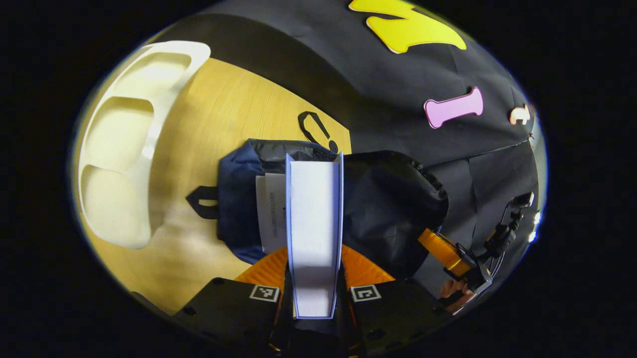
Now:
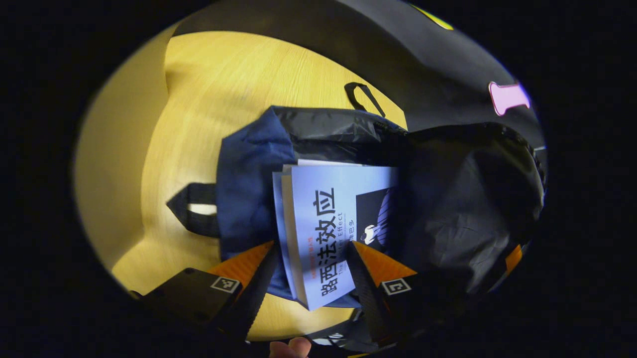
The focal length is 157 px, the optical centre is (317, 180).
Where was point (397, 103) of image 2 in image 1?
[343, 124]
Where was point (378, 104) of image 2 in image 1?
[325, 128]
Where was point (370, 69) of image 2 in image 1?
[320, 98]
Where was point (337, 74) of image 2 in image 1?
[294, 104]
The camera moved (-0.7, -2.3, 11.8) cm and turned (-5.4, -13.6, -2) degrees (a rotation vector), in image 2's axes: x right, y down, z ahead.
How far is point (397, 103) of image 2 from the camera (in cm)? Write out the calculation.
Same point in image 1: (343, 124)
Lens distortion: too large to triangulate
Depth ≈ 40.7 cm
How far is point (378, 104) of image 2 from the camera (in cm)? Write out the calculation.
Same point in image 1: (325, 128)
Lens distortion: too large to triangulate
Depth ≈ 36.2 cm
